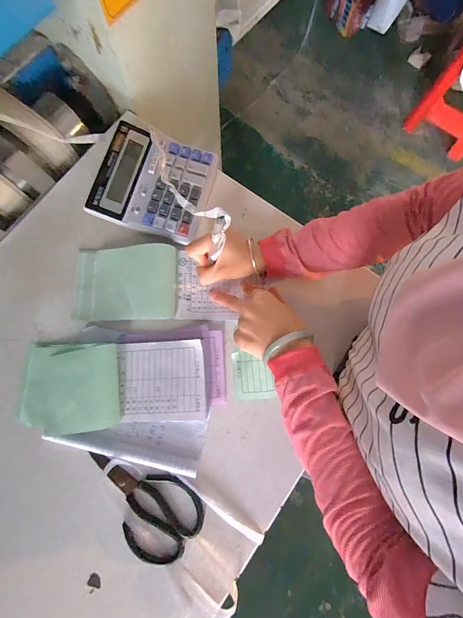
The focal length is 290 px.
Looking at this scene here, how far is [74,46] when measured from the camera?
1.487ft

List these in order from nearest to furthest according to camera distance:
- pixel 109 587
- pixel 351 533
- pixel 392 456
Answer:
pixel 392 456
pixel 351 533
pixel 109 587

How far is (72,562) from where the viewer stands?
36.7 centimetres

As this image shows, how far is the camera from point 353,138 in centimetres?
151.9

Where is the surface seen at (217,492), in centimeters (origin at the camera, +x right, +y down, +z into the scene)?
(-1.9, 23.9, 38.0)

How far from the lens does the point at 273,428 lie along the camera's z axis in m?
0.41

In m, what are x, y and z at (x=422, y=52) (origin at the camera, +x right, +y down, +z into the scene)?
(1.041, -1.398, 1.592)

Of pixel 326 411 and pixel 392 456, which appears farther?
pixel 326 411

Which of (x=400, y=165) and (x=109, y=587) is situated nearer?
(x=109, y=587)

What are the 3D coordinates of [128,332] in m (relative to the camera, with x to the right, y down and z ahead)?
(-0.150, 0.034, 0.425)

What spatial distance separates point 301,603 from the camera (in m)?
1.14

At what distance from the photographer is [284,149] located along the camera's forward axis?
1493 millimetres

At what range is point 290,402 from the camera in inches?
12.48

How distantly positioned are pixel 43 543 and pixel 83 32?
688 millimetres

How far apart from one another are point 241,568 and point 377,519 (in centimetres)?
21.3

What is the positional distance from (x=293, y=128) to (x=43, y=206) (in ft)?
4.80

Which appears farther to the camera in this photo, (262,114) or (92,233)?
(262,114)

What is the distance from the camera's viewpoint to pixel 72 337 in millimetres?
416

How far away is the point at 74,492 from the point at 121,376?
0.15m

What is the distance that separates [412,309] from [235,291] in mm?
258

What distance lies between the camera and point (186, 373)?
397 millimetres

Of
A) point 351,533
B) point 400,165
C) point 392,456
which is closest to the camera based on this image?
point 392,456

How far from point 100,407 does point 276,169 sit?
138.3cm
